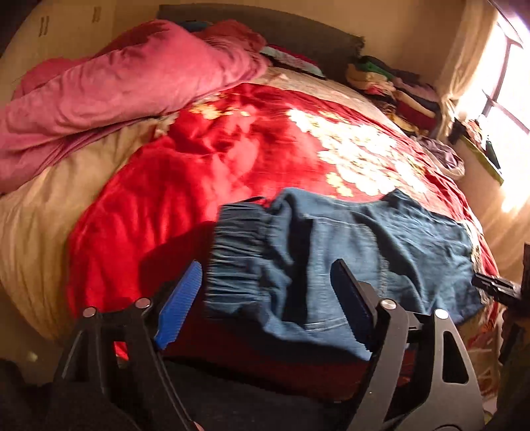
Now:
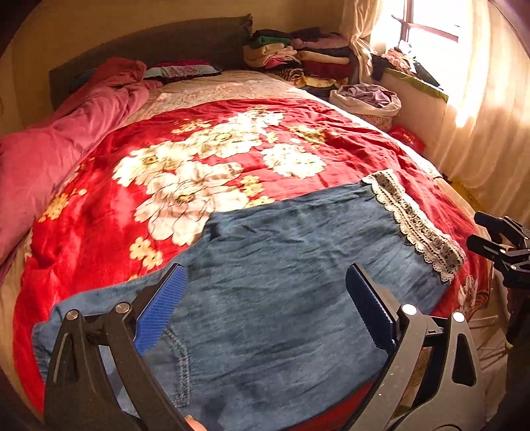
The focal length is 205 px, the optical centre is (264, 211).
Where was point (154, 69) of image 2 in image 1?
[269, 49]
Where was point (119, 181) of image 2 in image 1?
[297, 125]
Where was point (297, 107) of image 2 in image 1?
[401, 140]
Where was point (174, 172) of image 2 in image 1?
[341, 143]
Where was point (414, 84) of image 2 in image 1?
[480, 159]
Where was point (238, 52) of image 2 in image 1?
[343, 67]
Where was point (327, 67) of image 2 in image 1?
[416, 114]
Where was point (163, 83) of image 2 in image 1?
[274, 64]
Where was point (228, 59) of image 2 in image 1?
[331, 69]
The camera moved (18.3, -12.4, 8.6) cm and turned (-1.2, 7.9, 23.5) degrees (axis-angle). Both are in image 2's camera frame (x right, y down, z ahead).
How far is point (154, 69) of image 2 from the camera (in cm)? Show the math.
In image 1: (269, 49)
Lens distortion: too large to triangulate
Estimated depth ≈ 110.6 cm
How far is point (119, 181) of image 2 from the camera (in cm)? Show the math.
In image 1: (297, 125)
Lens distortion: too large to triangulate
Estimated depth ≈ 27.4 cm
